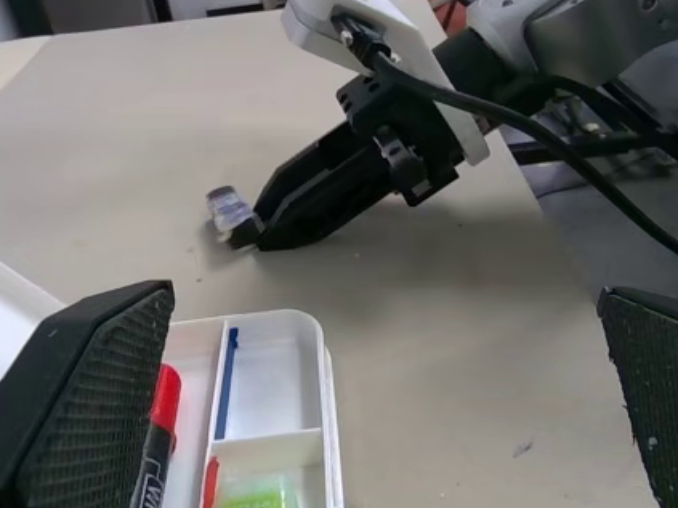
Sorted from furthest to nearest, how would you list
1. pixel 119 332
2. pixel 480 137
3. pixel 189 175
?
1. pixel 189 175
2. pixel 480 137
3. pixel 119 332

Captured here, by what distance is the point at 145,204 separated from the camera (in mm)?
380

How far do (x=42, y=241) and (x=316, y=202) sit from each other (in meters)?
0.168

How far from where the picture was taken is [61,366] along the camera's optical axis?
68 mm

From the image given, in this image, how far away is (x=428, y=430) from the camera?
22.4cm

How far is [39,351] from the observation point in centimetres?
7.0

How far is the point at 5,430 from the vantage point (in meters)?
0.061

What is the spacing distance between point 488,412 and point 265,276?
0.422ft

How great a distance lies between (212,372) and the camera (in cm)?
25.2

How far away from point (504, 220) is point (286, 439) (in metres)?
0.171

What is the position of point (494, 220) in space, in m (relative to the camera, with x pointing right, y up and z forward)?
(0.078, 0.017, 0.320)

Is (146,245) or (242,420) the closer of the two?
(242,420)

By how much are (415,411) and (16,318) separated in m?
0.156

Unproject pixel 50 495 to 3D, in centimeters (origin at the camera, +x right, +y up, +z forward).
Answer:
(-2.9, -2.4, 6.2)

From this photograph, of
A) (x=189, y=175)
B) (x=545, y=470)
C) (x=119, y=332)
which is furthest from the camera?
(x=189, y=175)

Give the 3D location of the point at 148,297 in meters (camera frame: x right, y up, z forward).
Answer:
(-0.029, -0.007, 0.096)

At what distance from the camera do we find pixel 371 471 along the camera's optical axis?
21.3 centimetres

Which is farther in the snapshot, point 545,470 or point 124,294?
point 545,470

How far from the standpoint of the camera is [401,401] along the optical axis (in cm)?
23.6

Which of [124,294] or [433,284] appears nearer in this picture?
[124,294]

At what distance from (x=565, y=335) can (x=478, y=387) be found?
4.4cm

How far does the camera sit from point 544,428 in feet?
0.715

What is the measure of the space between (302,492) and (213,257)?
0.154 metres
